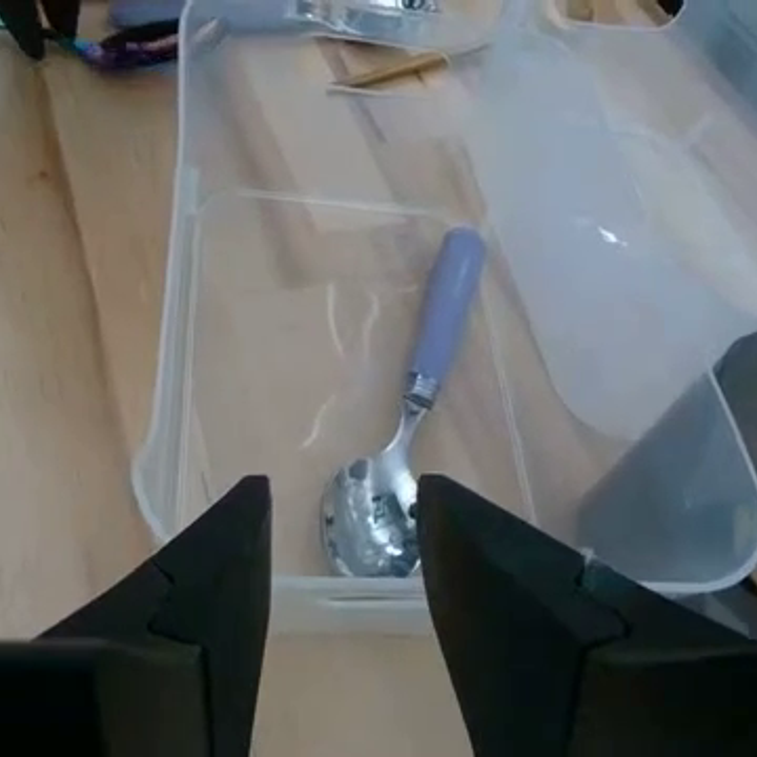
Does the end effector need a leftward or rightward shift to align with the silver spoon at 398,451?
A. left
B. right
B.
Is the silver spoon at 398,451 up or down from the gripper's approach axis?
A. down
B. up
A.
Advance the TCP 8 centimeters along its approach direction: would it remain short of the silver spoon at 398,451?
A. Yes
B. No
A.
